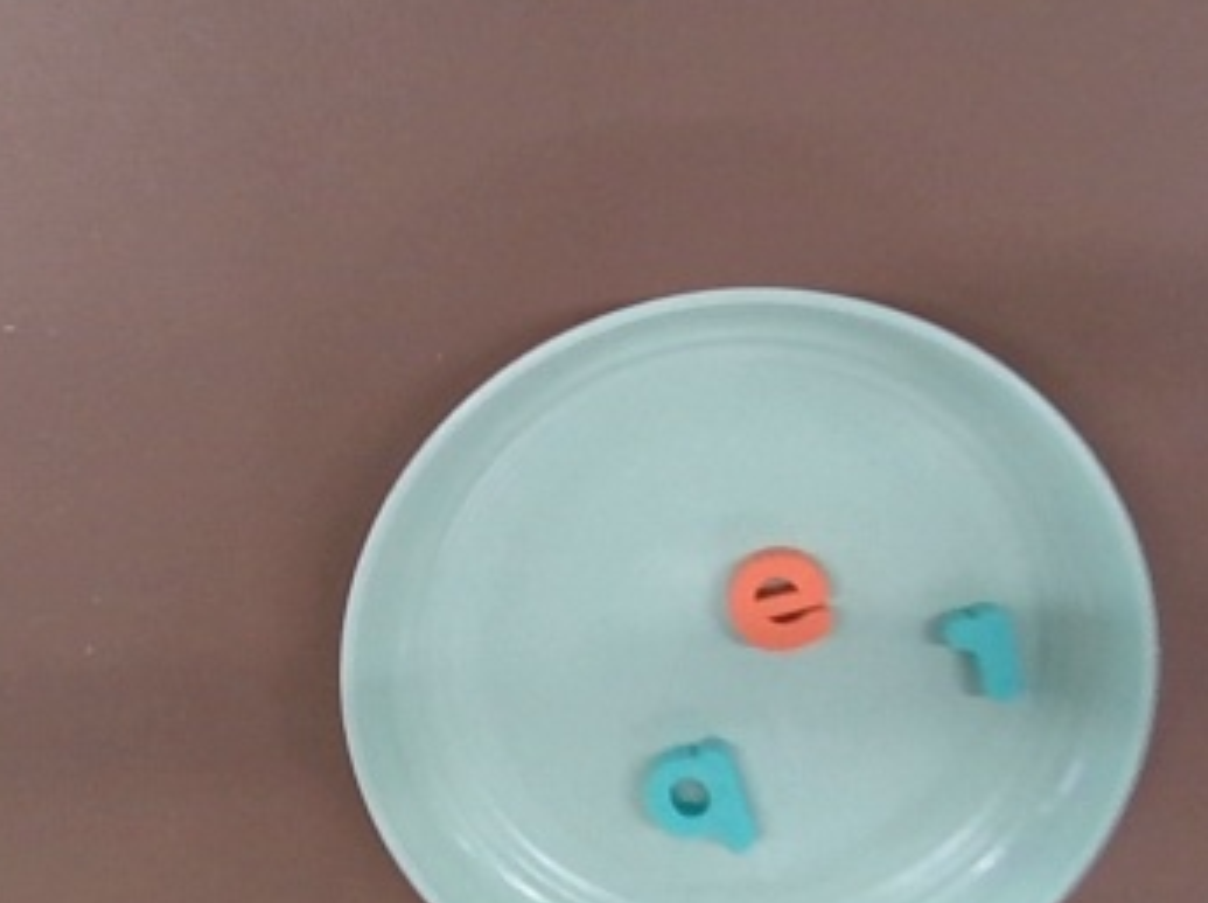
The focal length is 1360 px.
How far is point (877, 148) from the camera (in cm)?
31.8
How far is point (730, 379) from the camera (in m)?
0.33
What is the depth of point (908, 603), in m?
0.35
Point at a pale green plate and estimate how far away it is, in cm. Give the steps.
Location: (554, 593)
Edge pixels: (341, 666), (1157, 666)
Size in the image = 1157 - 341 = 816 px
Actual size ≈ 19.8 cm
Depth = focal length · actual size / size in the image = 1360 · 19.8 / 816 = 33.0 cm
